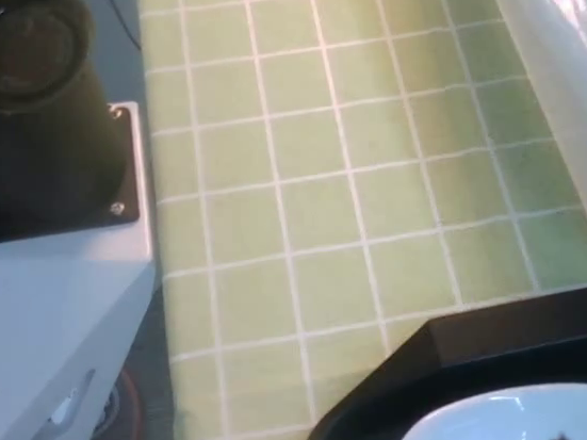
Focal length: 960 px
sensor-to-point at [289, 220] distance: 18.3 in
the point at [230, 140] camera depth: 19.5 in
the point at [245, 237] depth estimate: 18.2 in
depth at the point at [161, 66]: 20.9 in
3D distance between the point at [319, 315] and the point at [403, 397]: 2.6 in
